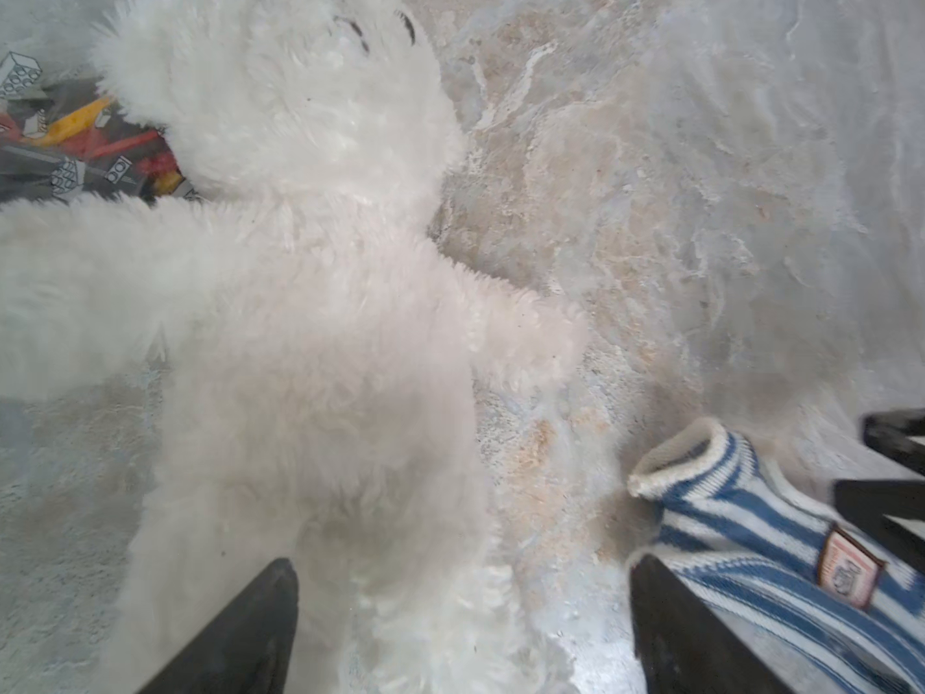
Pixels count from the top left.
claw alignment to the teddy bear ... Left 4 cm and up 2 cm
